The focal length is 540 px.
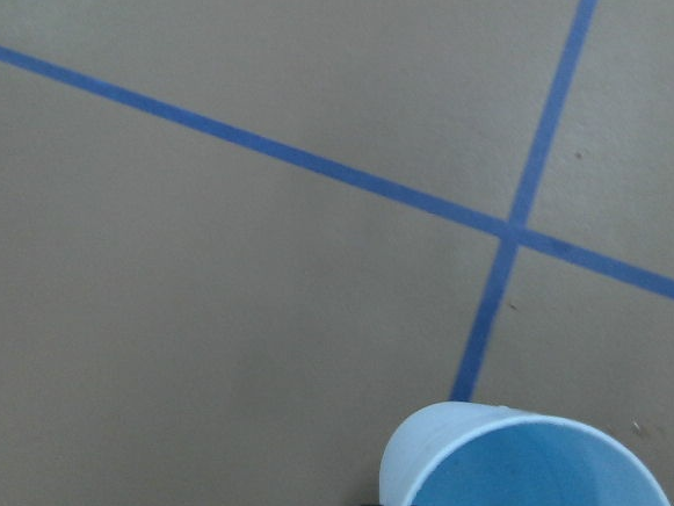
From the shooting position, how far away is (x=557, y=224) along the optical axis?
0.944 ft

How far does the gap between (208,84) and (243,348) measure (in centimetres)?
16.5

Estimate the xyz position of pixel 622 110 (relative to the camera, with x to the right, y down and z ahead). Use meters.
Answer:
(0.165, -0.082, 0.306)

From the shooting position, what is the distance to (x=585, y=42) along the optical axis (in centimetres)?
32.1

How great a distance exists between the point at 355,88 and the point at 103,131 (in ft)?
0.508

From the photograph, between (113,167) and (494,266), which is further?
(113,167)

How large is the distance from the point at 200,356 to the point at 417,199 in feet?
0.474

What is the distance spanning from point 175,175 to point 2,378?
0.464 feet

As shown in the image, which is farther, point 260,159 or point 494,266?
point 260,159

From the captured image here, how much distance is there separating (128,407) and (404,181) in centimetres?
18.9

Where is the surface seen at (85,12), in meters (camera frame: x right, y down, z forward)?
(-0.167, -0.160, 0.354)

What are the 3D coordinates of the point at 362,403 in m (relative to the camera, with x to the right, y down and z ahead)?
(0.013, 0.075, 0.267)

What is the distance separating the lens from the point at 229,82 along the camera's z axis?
0.330 m

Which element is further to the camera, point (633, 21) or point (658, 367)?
point (633, 21)

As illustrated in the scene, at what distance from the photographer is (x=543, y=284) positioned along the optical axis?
0.279 m

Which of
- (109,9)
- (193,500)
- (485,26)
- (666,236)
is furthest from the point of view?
(109,9)

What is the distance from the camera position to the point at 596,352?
0.874 feet

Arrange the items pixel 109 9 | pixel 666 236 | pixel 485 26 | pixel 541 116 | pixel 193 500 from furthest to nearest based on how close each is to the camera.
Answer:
1. pixel 109 9
2. pixel 485 26
3. pixel 541 116
4. pixel 666 236
5. pixel 193 500

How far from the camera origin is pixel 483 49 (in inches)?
12.77

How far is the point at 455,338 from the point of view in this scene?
0.273 m

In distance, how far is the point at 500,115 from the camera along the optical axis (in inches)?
12.20

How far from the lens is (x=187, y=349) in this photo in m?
0.282

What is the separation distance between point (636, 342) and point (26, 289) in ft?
1.064
